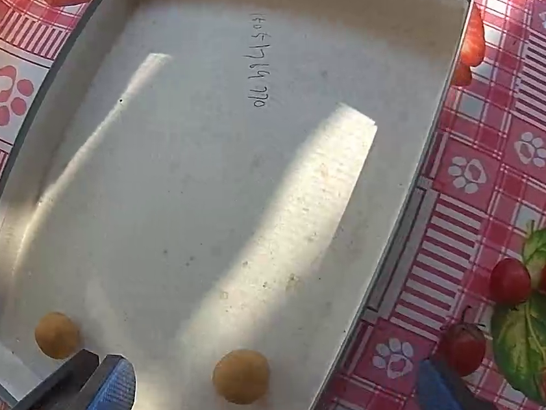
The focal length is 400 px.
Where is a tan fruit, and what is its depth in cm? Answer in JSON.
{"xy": [242, 371], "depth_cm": 16.5}
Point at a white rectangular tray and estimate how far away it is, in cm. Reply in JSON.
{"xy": [210, 177], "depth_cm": 19.8}
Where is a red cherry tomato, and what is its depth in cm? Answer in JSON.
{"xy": [509, 280], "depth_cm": 15.4}
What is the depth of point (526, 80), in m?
0.171
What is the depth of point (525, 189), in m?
0.168
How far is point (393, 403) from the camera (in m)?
0.174
